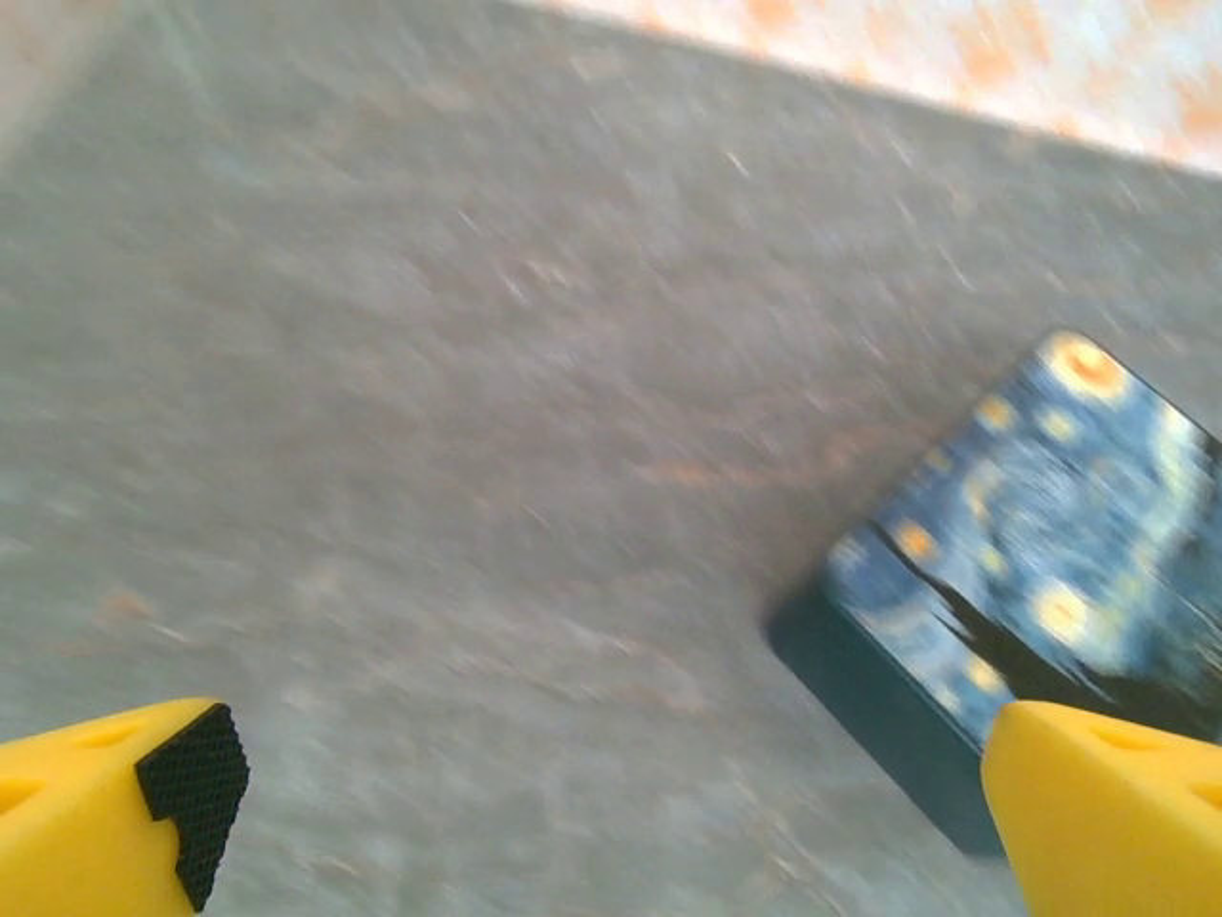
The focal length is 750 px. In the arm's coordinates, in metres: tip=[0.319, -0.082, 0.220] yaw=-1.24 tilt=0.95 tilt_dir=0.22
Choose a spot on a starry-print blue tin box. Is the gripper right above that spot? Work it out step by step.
Starry-print blue tin box: pixel (1041, 575)
Going straight down, the gripper lands at: (539, 817)
Error right in the picture ~ 0.170 m
Error up in the picture ~ 0.072 m
Picture right, in the arm's axes = (cos(yaw), sin(yaw)) = (cos(-1.24), sin(-1.24)) = (0.325, -0.946)
Picture up, in the arm's axes = (-sin(yaw), cos(yaw)) = (0.946, 0.325)
Move = error right * picture right + error up * picture up = 0.170 * (0.325, -0.946) + 0.072 * (0.946, 0.325) = (0.123, -0.137) m
Target = tip + move = (0.319, -0.082) + (0.123, -0.137) = (0.442, -0.219) m
Length of the move = sqrt(0.123**2 + (-0.137)**2) = 0.184 m
Lined up (within 0.02 m)? 0.184 >= 0.02, so no
